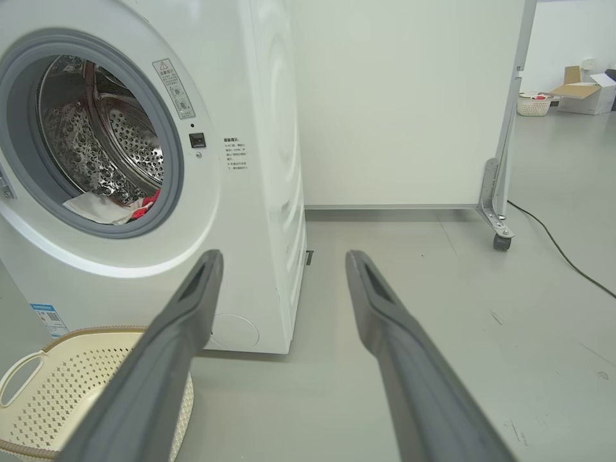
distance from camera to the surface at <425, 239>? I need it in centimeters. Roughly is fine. Roughly 98 cm.
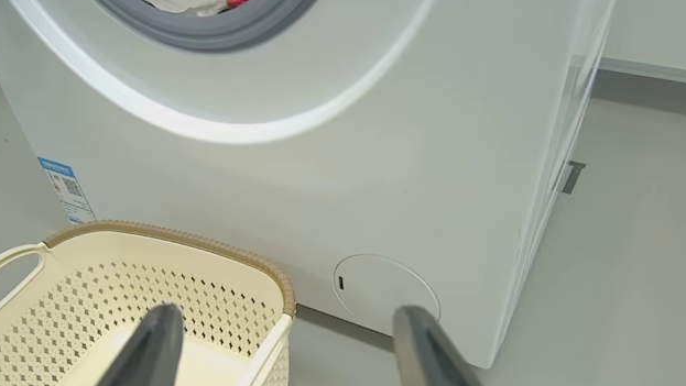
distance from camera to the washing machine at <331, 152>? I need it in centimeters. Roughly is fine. Roughly 45 cm.
